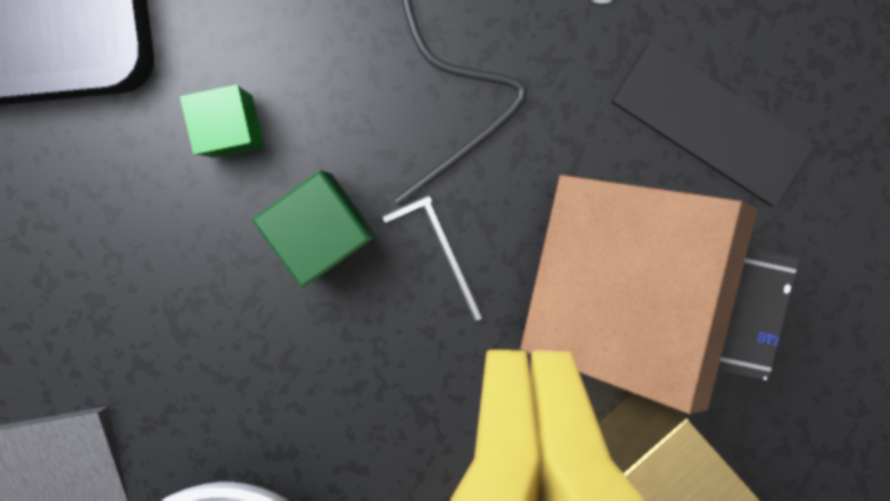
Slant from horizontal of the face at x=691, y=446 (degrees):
0
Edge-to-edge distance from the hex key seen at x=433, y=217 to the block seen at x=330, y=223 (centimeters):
0.7
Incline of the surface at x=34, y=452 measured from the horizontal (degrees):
11
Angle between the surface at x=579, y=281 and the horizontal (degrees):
45
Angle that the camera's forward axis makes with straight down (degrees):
4
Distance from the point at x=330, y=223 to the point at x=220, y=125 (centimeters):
6.7
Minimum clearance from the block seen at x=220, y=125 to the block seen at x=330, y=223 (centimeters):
2.9
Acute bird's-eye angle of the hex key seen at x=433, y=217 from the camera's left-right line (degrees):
66
